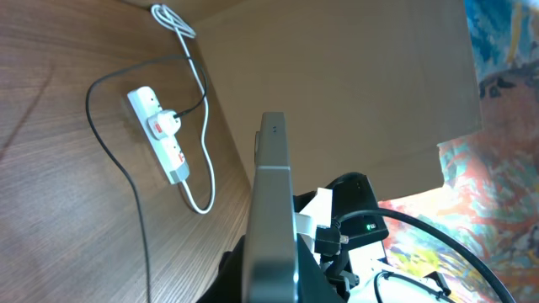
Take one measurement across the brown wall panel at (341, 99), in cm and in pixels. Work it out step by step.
True span ≈ 81.1 cm
Edges: (219, 99), (477, 99)
Apparent span = 477 − 219 = 258 px
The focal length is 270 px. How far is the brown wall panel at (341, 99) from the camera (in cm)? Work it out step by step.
Depth = focal length × true span ÷ apparent span = 270 × 81.1 ÷ 258 = 84.9 cm
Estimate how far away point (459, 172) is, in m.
2.099
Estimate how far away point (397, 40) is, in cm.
78.9
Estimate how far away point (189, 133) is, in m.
0.700
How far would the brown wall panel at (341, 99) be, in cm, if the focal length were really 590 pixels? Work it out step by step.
Depth = focal length × true span ÷ apparent span = 590 × 81.1 ÷ 258 = 185.5 cm
